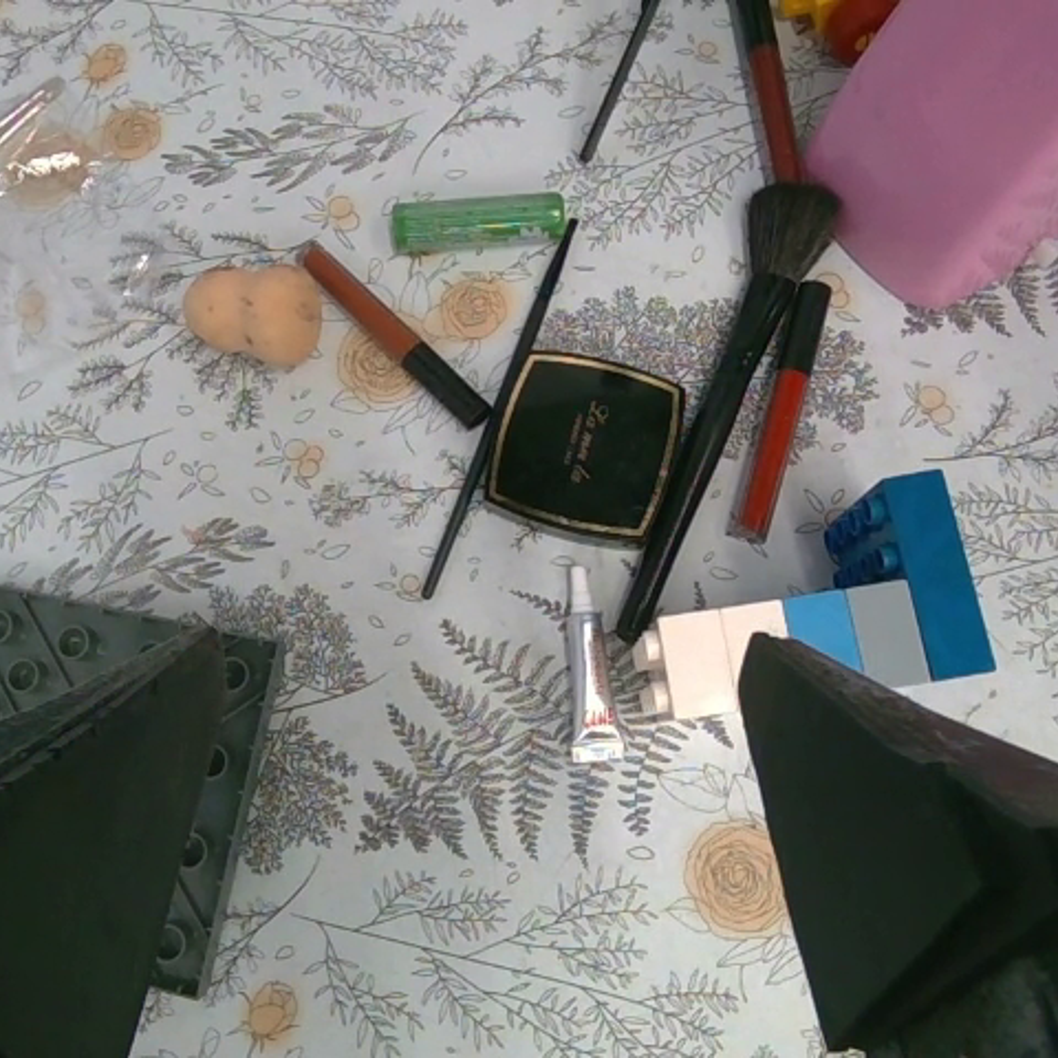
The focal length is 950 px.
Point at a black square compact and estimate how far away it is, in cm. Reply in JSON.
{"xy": [585, 441], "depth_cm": 34.9}
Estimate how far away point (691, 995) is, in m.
0.326
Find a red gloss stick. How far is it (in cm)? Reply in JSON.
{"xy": [812, 292], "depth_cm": 36.1}
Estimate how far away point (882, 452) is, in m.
0.359
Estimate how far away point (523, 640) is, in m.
0.355
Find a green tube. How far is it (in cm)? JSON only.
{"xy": [514, 219], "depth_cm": 37.4}
